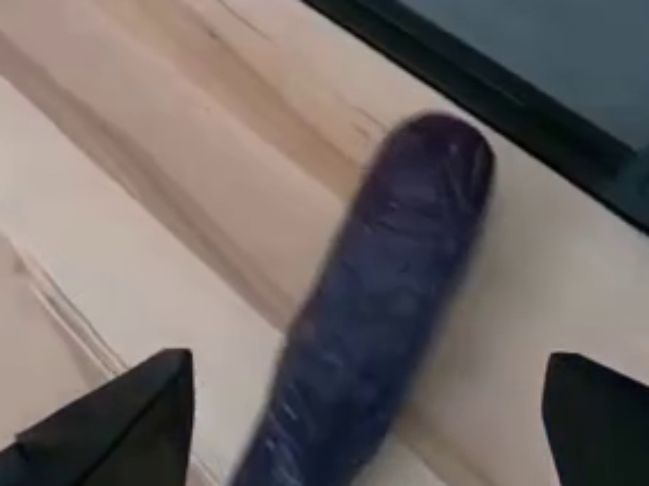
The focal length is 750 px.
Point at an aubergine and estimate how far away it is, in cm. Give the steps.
Position in the image: (361, 333)
Endpoints: (276, 374), (389, 430)
Size in the image = sqrt((389 - 276)**2 + (430 - 374)**2) = 126 px
Real size ~ 3.1 cm
Distance = focal length * real size / size in the image = 750 * 3.1 / 126 = 18.5 cm
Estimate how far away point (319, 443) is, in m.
0.175
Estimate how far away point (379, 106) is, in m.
0.250
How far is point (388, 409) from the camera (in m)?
0.183
